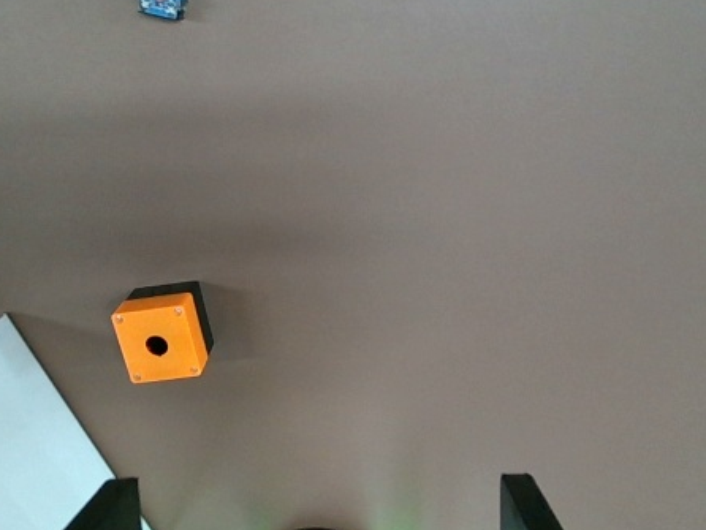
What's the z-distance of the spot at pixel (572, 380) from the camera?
about 68.5 centimetres
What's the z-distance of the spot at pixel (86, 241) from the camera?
about 62.7 centimetres
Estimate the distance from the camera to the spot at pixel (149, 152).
about 59.5 centimetres
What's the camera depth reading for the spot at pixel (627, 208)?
about 61.2 centimetres
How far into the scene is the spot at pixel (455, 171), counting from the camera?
about 60.1 centimetres
